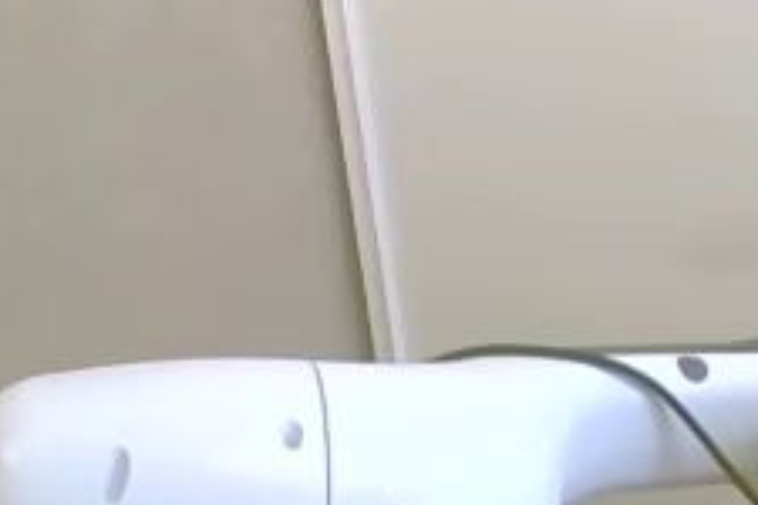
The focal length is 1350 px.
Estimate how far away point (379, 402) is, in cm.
40.8
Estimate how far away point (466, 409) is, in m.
0.421
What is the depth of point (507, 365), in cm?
48.3
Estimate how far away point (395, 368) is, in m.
0.433
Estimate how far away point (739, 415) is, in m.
0.558
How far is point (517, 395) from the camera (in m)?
0.446
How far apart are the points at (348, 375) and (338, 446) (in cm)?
2.4
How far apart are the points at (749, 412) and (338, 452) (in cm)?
22.0
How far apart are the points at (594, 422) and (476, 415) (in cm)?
10.8
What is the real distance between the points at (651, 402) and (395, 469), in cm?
17.0
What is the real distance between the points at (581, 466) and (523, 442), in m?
0.104
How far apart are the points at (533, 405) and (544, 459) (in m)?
0.025
